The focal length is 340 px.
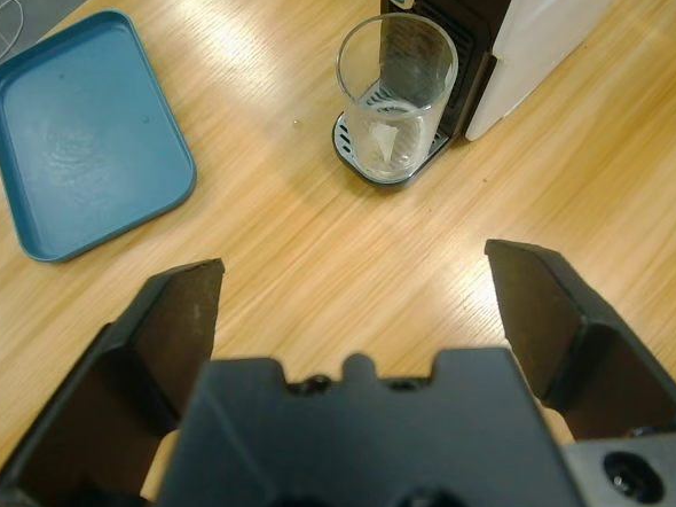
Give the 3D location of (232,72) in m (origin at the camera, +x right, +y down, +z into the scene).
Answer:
(-0.103, -0.176, 0.357)

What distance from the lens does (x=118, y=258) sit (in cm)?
31.5

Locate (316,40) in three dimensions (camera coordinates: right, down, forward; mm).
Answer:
(-20, -210, 358)

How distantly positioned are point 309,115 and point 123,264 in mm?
217

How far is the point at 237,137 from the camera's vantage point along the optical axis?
337 millimetres

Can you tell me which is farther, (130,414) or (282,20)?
(282,20)

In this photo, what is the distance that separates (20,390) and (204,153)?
261 mm

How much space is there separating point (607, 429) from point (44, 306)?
1.309 feet

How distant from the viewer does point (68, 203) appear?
331 millimetres

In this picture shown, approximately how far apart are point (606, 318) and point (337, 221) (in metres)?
0.248

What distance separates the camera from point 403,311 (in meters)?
0.280

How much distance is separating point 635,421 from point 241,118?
0.357 m

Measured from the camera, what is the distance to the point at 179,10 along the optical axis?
0.383 m

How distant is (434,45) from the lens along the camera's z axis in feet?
0.730

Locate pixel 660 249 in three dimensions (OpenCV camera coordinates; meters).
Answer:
(0.274, -0.004, 0.273)

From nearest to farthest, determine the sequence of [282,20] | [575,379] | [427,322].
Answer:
[575,379]
[427,322]
[282,20]

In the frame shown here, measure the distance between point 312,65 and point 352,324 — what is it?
25.3 cm

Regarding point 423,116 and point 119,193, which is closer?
point 423,116

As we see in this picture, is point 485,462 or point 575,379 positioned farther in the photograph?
point 575,379

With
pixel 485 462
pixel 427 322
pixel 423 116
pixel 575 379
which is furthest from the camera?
pixel 427 322

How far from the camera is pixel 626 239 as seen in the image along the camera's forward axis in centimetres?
27.8

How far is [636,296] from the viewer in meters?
0.265

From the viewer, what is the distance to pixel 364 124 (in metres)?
0.228
